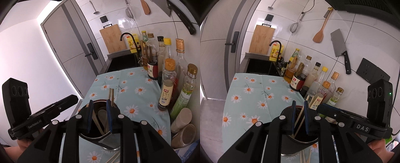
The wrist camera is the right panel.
The spot at <294, 24> is how far from the camera (centimetres)? Tell me briefly.
The spot at <294, 24> is at a depth of 73.2 cm.

Work out how far the spot at <261, 85> is from the camera's viewpoint. (in centimetres) Answer in a sentence.
The camera's distance to the spot at <261, 85> comes out to 45.1 cm.

Is the spot at <306, 25> in front of the spot at <352, 29>, as seen from the camera? True or false?
false

How far away from the viewer does the spot at <335, 128> sit (centimetres)? Answer in a sentence.
The camera is separated from the spot at <335, 128> by 6.5 cm.

distance camera the spot at <320, 69>
(in centimetres) Answer in a sentence.
The range from the camera to the spot at <320, 69> is 49.0 cm.

How far back from the lens is the spot at <350, 81> (centimetres)? Answer in a sentence.
Relative to the camera, the spot at <350, 81> sits at a depth of 33.0 cm.

